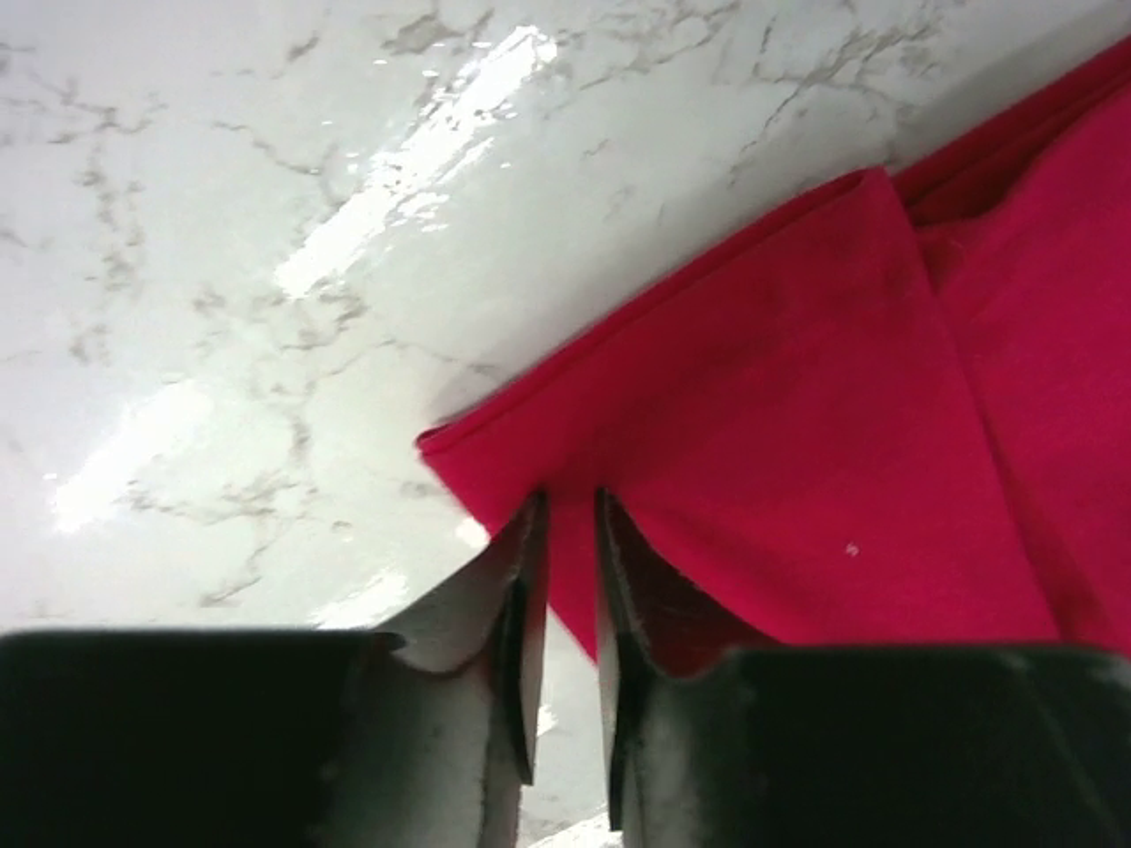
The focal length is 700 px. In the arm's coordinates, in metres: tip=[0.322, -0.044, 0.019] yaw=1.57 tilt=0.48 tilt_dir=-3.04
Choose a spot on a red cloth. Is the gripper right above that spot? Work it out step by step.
Red cloth: pixel (857, 419)
Spot straight below the gripper: (569, 498)
Gap right in the image ≈ 0.059 m
Gap up in the image ≈ 0.021 m
Image right, in the arm's axes = (cos(yaw), sin(yaw)) = (cos(1.57), sin(1.57)) = (0.001, 1.000)
Image up, in the arm's axes = (-sin(yaw), cos(yaw)) = (-1.000, 0.001)
Move = gap right * image right + gap up * image up = 0.059 * (0.001, 1.000) + 0.021 * (-1.000, 0.001) = (-0.021, 0.059) m
Goal = tip + move = (0.322, -0.044) + (-0.021, 0.059) = (0.301, 0.015) m
Distance to move = sqrt((-0.021)^2 + 0.059^2) = 0.063 m
Lined up (within 0.02 m)? 0.063 >= 0.02, so no
